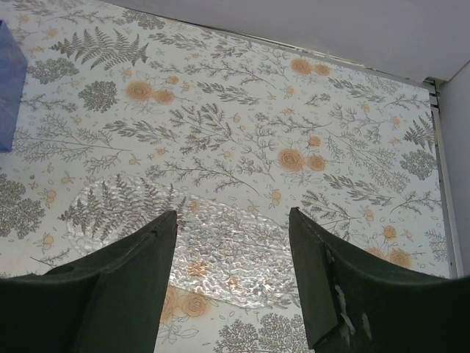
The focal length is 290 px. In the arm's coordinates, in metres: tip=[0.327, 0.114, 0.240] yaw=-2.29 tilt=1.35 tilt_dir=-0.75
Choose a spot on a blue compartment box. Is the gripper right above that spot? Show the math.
Blue compartment box: at (13, 64)
Where the gripper would land: (211, 280)
Gap right in the image: about -0.294 m
Gap up in the image: about 0.280 m
Image right, in the arm's axes = (cos(yaw), sin(yaw)) = (cos(-2.29), sin(-2.29)) = (-0.659, -0.752)
Image up, in the arm's axes = (-sin(yaw), cos(yaw)) = (0.752, -0.659)
Move = gap right * image right + gap up * image up = -0.294 * (-0.659, -0.752) + 0.280 * (0.752, -0.659) = (0.404, 0.037) m
Target = tip + move = (0.327, 0.114) + (0.404, 0.037) = (0.731, 0.151) m
Length of the move = sqrt(0.404^2 + 0.037^2) = 0.406 m
Lined up (within 0.02 m)? 0.406 >= 0.02, so no
